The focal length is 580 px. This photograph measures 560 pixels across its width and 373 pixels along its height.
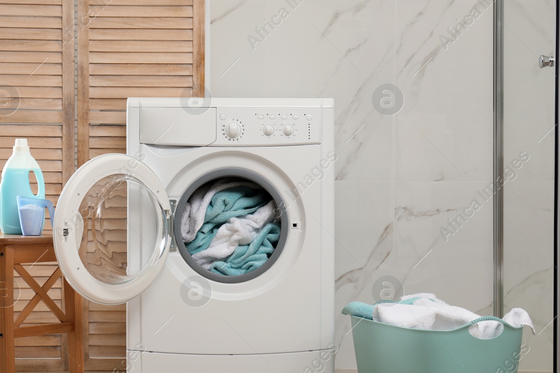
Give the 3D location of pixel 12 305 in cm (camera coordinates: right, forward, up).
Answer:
(-76, 164, -34)

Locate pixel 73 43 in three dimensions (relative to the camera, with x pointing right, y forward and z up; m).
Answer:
(-0.77, 2.16, 0.53)

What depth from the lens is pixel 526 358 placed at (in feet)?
6.10

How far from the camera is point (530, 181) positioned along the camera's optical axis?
1929 millimetres

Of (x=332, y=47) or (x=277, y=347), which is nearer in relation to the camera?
(x=277, y=347)

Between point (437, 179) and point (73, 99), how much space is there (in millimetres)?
1404

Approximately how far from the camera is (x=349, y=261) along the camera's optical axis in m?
2.20

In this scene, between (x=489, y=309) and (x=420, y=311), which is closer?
(x=420, y=311)

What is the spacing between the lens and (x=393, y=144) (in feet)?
7.27

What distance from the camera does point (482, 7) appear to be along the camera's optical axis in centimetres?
221

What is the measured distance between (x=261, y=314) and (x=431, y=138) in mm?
953

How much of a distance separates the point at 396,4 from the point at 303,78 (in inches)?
18.1

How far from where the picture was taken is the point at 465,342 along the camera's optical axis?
1565 millimetres

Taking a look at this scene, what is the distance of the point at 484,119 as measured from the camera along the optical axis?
221cm

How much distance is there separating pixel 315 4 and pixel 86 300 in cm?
141

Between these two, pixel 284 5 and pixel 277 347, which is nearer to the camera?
pixel 277 347

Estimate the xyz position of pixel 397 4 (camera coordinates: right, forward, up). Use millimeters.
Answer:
(452, 2221, 704)

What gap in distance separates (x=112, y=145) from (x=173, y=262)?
58 cm

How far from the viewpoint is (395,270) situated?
220cm

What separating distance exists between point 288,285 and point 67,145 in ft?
3.22

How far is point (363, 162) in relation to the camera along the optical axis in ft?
7.26
